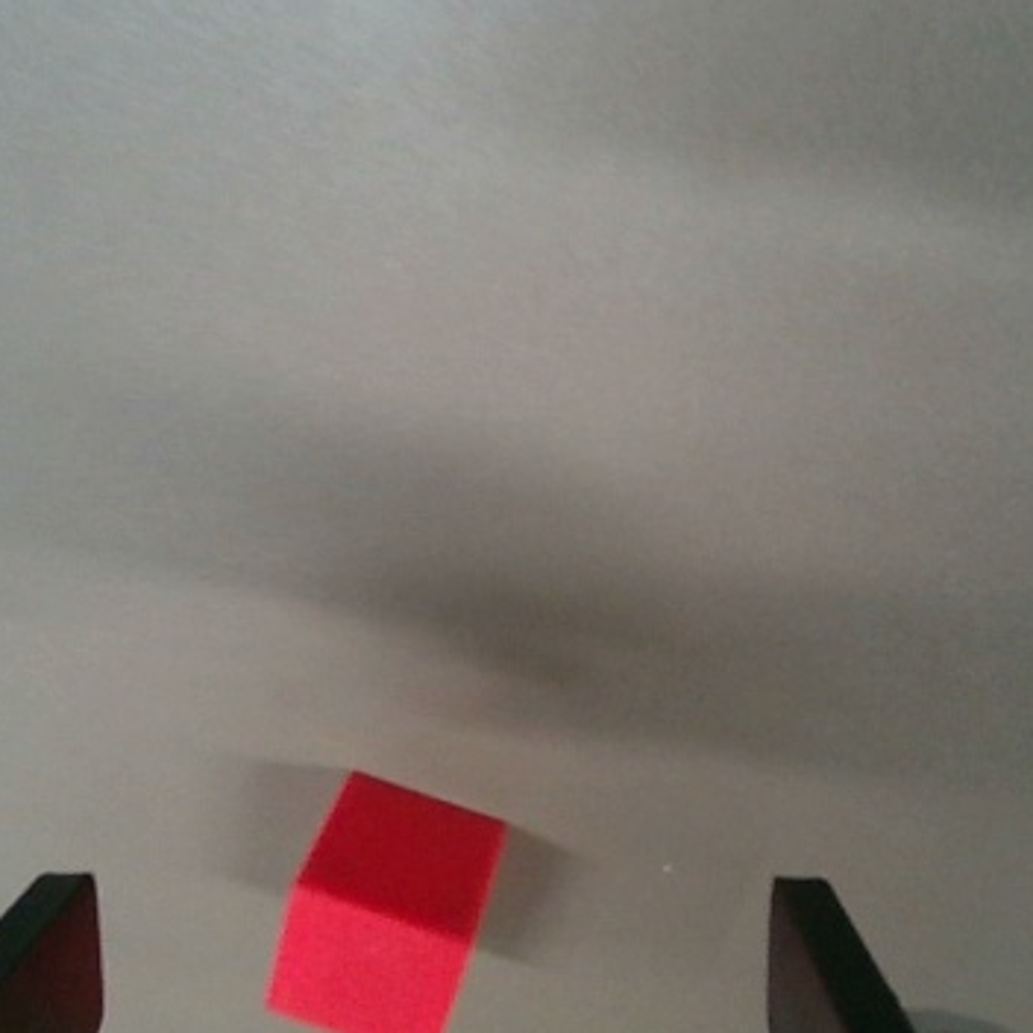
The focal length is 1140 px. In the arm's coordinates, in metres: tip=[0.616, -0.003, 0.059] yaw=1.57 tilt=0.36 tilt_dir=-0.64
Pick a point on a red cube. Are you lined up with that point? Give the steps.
Red cube: pixel (391, 890)
Going straight down, the gripper lands at: (516, 744)
Error right in the picture ≈ -0.020 m
Error up in the picture ≈ -0.020 m
Picture right, in the arm's axes = (cos(yaw), sin(yaw)) = (cos(1.57), sin(1.57)) = (0.001, 1.000)
Picture up, in the arm's axes = (-sin(yaw), cos(yaw)) = (-1.000, 0.001)
Move = error right × picture right + error up × picture up = -0.020 × (0.001, 1.000) + (-0.020) × (-1.000, 0.001) = (0.020, -0.020) m
Target = tip + move = (0.616, -0.003) + (0.020, -0.020) = (0.636, -0.023) m
Length of the move = √(0.020² + (-0.020)²) = 0.028 m
Lined up (within 0.02 m)? 0.028 ≥ 0.02, so no
